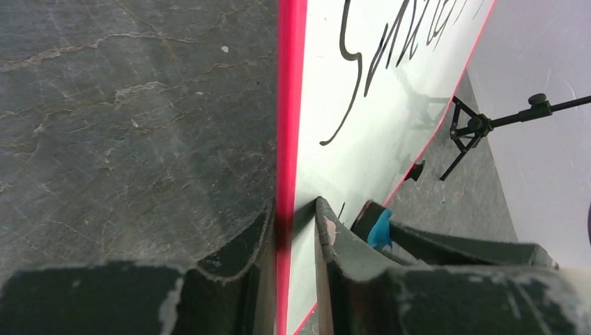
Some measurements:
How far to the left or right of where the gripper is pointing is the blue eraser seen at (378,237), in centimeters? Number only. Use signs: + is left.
-6.7
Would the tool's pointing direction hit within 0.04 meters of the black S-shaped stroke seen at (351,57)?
no
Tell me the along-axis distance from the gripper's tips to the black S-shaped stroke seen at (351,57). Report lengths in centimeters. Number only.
2.3
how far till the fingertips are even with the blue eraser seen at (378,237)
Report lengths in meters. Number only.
0.033
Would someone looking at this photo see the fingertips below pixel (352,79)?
yes
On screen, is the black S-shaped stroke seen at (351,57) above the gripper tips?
yes
